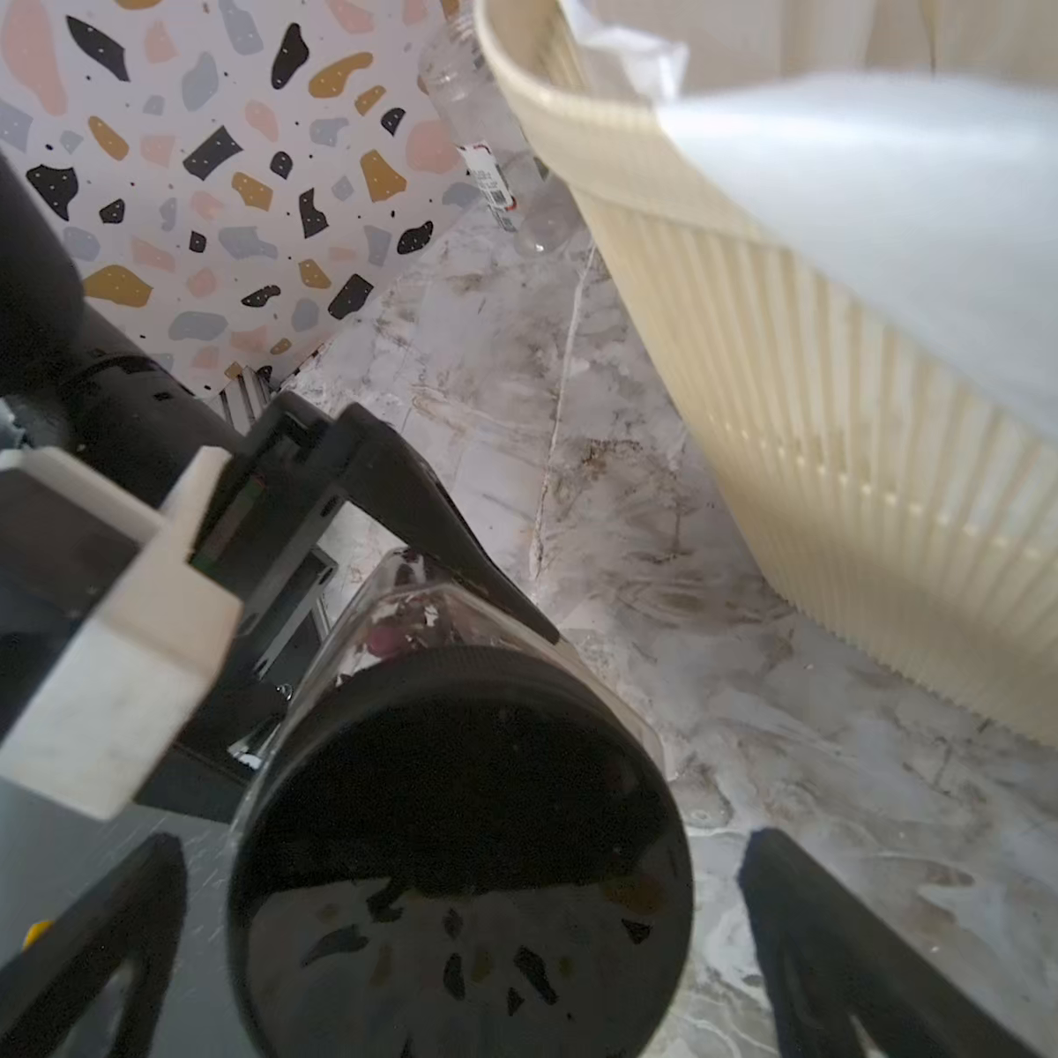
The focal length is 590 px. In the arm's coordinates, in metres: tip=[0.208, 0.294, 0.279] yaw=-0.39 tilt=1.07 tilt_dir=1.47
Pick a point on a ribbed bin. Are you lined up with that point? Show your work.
Ribbed bin: pixel (921, 523)
Spot straight below the gripper: (490, 865)
Offset right in the image ≈ 0.088 m
Offset up in the image ≈ 0.069 m
Image right, in the arm's axes = (cos(yaw), sin(yaw)) = (cos(-0.39), sin(-0.39)) = (0.925, -0.380)
Image up, in the arm's axes = (-sin(yaw), cos(yaw)) = (0.380, 0.925)
Move = offset right × image right + offset up × image up = 0.088 × (0.925, -0.380) + 0.069 × (0.380, 0.925) = (0.108, 0.030) m
Target = tip + move = (0.208, 0.294) + (0.108, 0.030) = (0.316, 0.324) m
Length of the move = √(0.108² + 0.030²) = 0.112 m
Lined up (within 0.02 m)? 0.112 ≥ 0.02, so no
